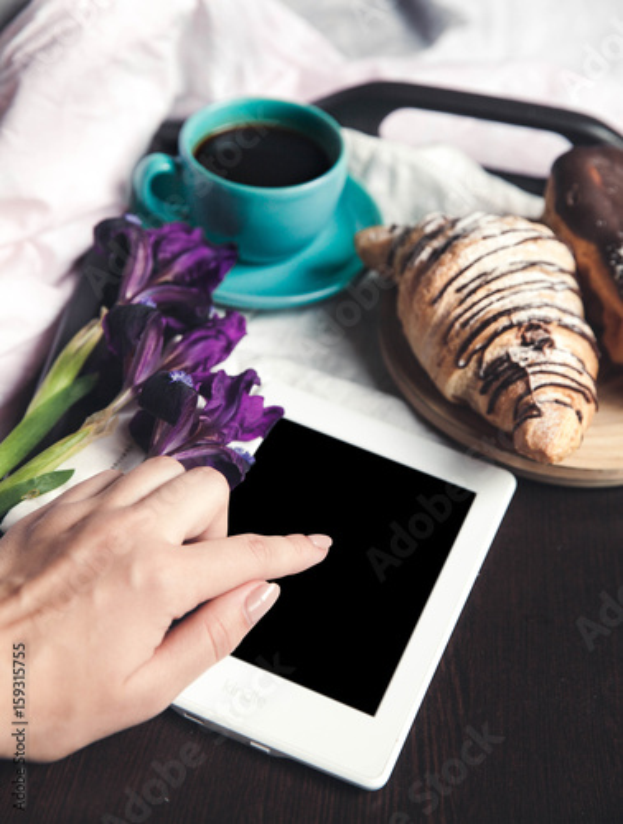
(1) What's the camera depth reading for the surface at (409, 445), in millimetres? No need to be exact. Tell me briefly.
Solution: Estimated at 662 mm.
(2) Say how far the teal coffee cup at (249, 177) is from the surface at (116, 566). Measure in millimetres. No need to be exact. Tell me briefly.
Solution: Estimated: 275 mm.
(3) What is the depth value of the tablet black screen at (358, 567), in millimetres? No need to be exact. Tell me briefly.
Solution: About 606 mm.
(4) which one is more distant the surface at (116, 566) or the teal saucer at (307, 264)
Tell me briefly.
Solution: Probably the teal saucer at (307, 264).
